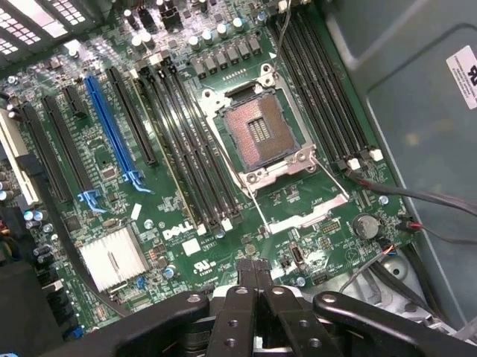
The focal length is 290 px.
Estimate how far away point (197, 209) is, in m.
0.24
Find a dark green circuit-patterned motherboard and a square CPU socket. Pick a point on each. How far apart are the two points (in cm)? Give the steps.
Dark green circuit-patterned motherboard: pixel (194, 150), depth ≈ 25.0 cm
Square CPU socket: pixel (264, 139), depth ≈ 25.4 cm
Gap across the image ≈ 6.0 cm
Depth gap = 25.4 − 25.0 = 0.4 cm
Straight-line distance = √(gap across the image² + depth gap²) = √(6.0² + 0.4²) = 6.0 cm
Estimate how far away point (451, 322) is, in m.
0.26
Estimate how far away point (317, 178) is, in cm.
25.5
